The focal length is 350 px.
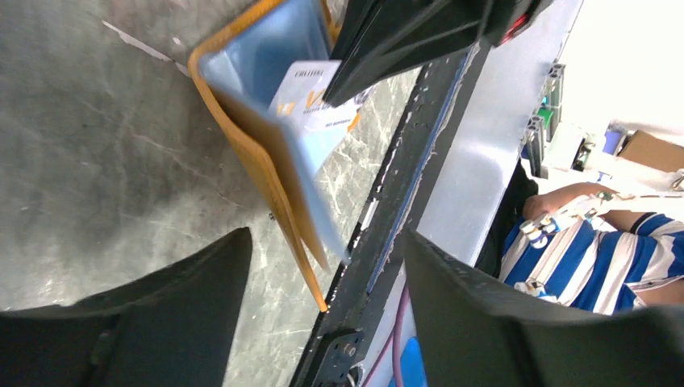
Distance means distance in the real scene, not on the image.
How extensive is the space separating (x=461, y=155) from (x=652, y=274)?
2.458 feet

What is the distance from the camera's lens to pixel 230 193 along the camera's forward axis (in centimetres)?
18.5

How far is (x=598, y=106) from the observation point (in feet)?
6.066

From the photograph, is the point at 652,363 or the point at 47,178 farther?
the point at 47,178

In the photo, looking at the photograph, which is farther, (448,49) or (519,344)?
(448,49)

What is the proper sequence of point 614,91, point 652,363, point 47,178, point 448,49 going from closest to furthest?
point 652,363 < point 47,178 < point 448,49 < point 614,91

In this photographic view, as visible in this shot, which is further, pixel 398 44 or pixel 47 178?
pixel 398 44

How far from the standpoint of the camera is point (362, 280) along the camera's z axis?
347mm

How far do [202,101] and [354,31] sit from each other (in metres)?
0.074

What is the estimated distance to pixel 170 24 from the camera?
13.5cm

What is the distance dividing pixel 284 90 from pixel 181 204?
0.072m

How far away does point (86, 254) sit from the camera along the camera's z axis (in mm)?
139

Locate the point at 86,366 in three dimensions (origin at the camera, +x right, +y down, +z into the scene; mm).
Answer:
(-42, 28, 56)

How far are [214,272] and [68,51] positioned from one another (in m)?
0.088

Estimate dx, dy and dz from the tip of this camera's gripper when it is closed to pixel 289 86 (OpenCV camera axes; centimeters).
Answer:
(-1.6, -6.5, 0.1)

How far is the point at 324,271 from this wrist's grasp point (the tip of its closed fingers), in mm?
142

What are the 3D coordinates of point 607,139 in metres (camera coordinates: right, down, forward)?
(1.605, -0.336, 2.072)

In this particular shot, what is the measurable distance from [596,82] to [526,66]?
4.684 ft

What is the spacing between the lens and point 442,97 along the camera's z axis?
35.1 cm

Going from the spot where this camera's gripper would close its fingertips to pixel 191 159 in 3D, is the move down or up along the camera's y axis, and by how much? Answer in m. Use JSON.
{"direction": "up", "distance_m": 0.034}

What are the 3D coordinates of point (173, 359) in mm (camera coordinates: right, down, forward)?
(-39, 38, 81)

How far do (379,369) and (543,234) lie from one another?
660 millimetres

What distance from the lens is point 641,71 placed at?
143.4cm

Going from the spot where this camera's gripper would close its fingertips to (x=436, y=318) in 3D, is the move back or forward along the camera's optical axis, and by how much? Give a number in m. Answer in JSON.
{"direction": "back", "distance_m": 0.049}

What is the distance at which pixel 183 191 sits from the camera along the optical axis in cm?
16.3

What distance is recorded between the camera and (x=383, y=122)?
28.1 centimetres

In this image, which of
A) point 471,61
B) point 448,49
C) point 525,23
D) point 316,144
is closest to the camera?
point 525,23
